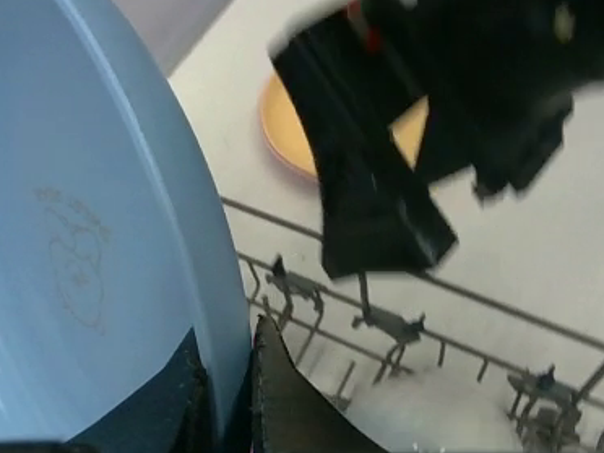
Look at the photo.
Where in the image can you see a blue plate?
(x=46, y=205)
